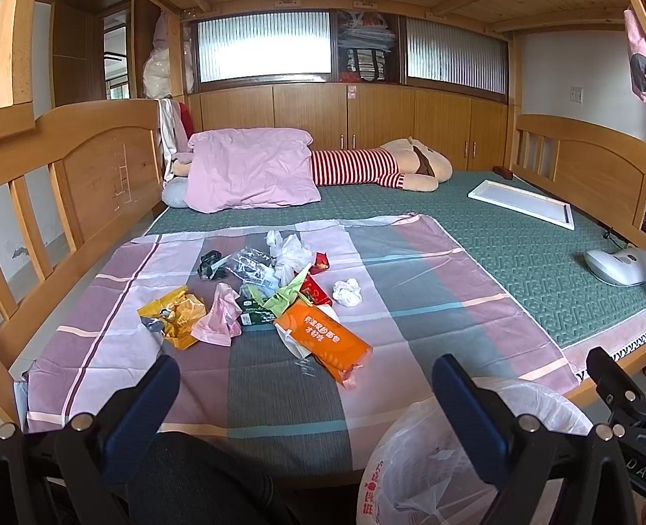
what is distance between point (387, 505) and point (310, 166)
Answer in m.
Roughly 1.166 m
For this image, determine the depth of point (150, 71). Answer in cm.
Roughly 124.8 cm
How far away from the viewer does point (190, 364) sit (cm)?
Roughly 43.0 cm
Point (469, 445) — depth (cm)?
Roughly 7.8 cm
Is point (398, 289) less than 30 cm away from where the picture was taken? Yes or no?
No
